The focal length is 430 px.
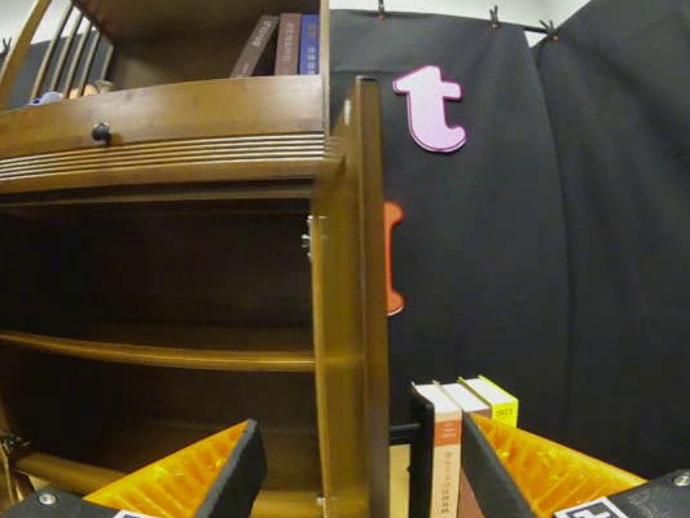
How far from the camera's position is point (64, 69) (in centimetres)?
67.7

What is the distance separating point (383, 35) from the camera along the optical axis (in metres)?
1.13

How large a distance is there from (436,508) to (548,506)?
621 mm

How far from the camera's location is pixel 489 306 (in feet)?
3.52

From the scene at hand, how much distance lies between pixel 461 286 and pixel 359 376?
0.93 m

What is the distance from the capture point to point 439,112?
1105mm

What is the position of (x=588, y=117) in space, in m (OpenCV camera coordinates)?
(0.722, -0.463, 1.008)

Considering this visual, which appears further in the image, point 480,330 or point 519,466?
point 480,330

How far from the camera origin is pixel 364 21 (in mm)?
1137

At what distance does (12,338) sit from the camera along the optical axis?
18.38 inches

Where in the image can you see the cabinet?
[144, 273]

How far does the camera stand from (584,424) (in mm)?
963

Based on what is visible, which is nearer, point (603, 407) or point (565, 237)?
point (603, 407)

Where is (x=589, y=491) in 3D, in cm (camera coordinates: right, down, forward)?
(6.5, 7.3, 8.1)

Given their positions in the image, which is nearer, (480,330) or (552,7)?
(480,330)

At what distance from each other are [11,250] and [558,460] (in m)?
0.83

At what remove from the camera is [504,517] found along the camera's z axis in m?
0.09

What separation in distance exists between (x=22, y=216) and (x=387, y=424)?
2.549ft
